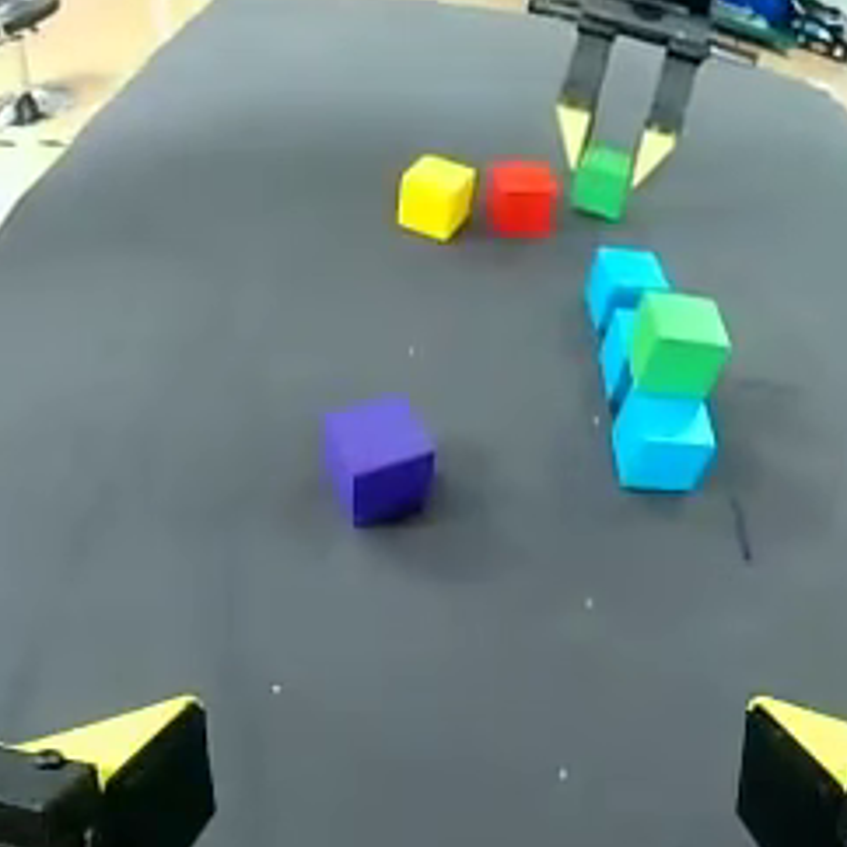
(1) To keep a tool well away from the yellow cube at (435,187), on which side of the green cube at (677,355) should it wait, right or left in the image?
Solution: right
(2) Assuming they are the same real size, which would fill less of this camera's frame, the yellow cube at (435,187) or the purple cube at (376,442)?
Solution: the yellow cube
(3) Is the green cube at (677,355) neither right of the centre nor in the exact middle of the photo?
Solution: no
(4) Is the purple cube at (376,442)'s pixel column index in the image lower than the red cube at (523,187)'s?
Solution: yes
